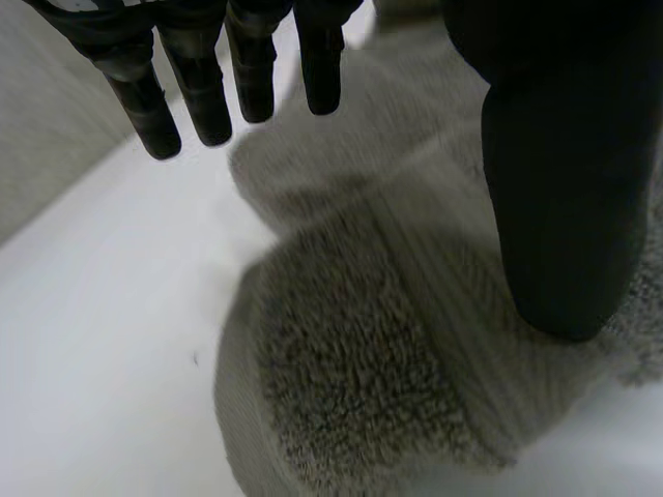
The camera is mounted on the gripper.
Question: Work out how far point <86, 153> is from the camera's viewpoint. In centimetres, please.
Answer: 60.3 cm

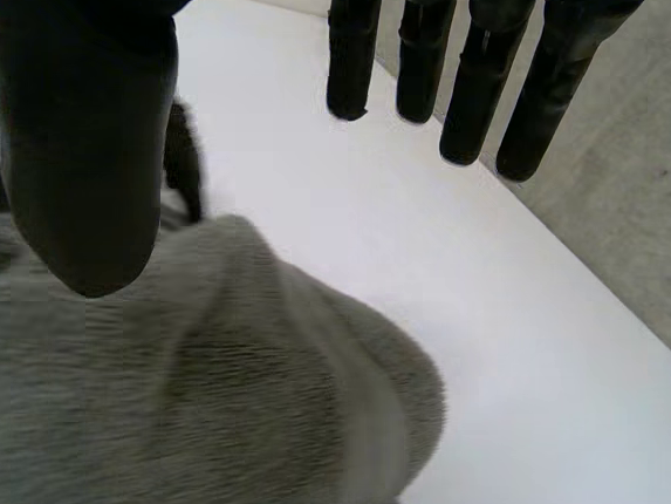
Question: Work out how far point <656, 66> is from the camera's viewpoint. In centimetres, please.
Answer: 54.5 cm

